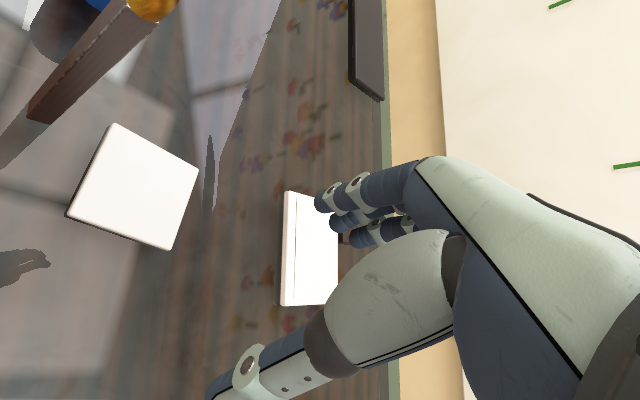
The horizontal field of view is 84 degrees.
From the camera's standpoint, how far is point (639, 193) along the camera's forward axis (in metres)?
1.182

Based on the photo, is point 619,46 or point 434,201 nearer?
point 434,201

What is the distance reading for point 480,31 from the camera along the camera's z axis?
1.644 metres

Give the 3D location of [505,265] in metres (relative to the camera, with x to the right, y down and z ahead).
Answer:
(0.034, 0.012, 0.064)

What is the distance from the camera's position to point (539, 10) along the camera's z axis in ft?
4.900

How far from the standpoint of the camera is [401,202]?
13.5 centimetres

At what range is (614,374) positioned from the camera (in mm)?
44

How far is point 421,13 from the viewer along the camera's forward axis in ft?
6.342

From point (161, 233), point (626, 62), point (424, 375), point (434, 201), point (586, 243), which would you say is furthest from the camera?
point (424, 375)

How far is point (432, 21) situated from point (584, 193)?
1154mm

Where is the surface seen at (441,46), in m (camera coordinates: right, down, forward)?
(0.601, -0.759, 1.760)

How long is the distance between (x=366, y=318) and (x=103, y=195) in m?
0.369

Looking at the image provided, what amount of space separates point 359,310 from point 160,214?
14.90 inches

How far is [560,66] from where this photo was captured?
1404 mm

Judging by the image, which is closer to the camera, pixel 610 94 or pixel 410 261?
pixel 410 261

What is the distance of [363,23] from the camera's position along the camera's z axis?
0.854 meters

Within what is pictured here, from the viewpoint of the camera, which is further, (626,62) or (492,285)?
(626,62)

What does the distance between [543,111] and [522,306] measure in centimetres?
164.4

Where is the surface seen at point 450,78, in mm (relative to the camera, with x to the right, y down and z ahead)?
(622, -579, 1698)

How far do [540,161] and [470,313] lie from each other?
5.150ft

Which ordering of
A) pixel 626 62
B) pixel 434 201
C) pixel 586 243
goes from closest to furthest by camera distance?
pixel 586 243, pixel 434 201, pixel 626 62

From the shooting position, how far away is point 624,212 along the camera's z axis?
3.930ft
